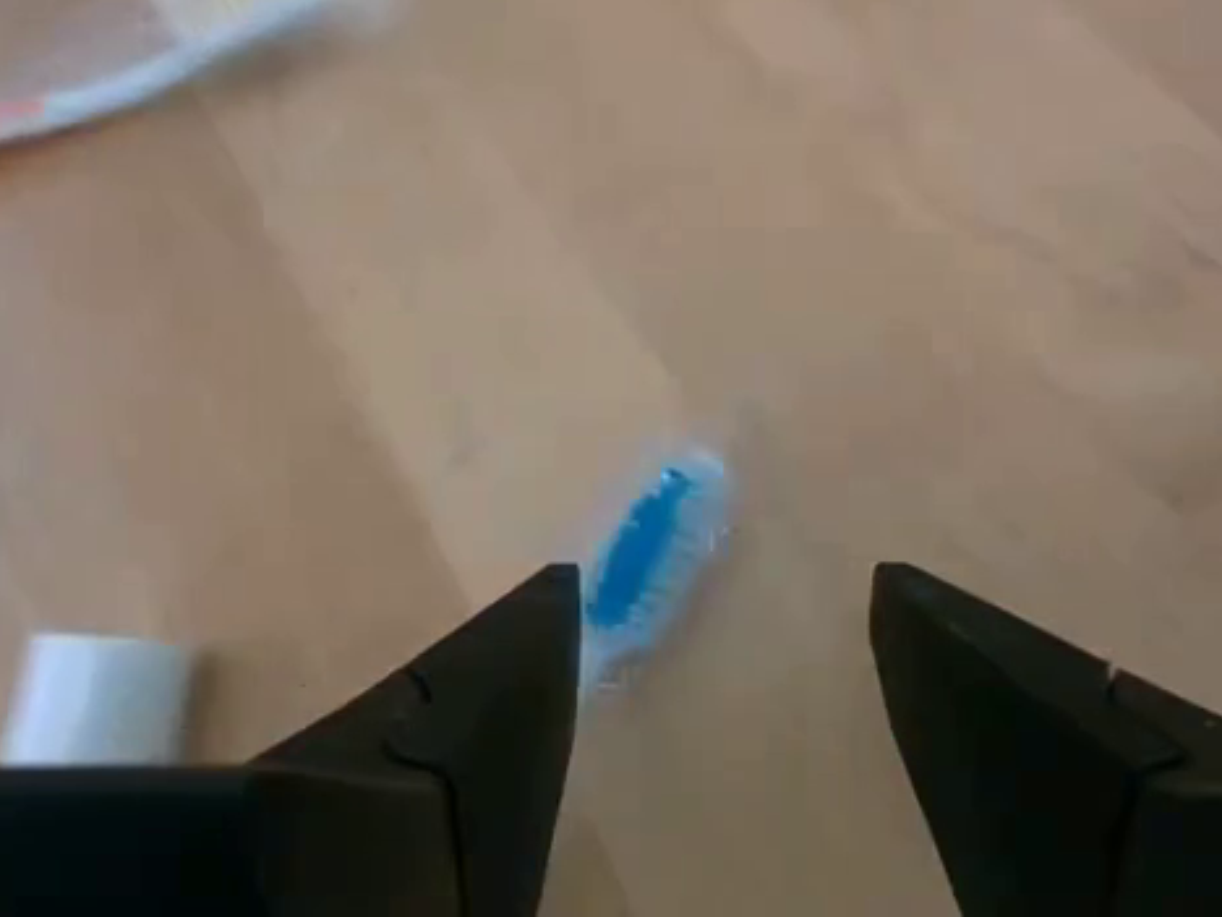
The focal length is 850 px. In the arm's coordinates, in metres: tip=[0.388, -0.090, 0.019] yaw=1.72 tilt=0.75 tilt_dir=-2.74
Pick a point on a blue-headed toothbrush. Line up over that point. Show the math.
Blue-headed toothbrush: at (641, 547)
Going straight down, the gripper lands at: (741, 616)
Offset right in the picture ≈ -0.014 m
Offset up in the picture ≈ 0.010 m
Picture right, in the arm's axes = (cos(yaw), sin(yaw)) = (cos(1.72), sin(1.72)) = (-0.149, 0.989)
Picture up, in the arm's axes = (-sin(yaw), cos(yaw)) = (-0.989, -0.149)
Move = offset right × picture right + offset up × picture up = -0.014 × (-0.149, 0.989) + 0.010 × (-0.989, -0.149) = (-0.008, -0.015) m
Target = tip + move = (0.388, -0.090) + (-0.008, -0.015) = (0.380, -0.105) m
Length of the move = √((-0.008)² + (-0.015)²) = 0.017 m
Lined up already (within 0.02 m)? 0.017 < 0.02, so yes
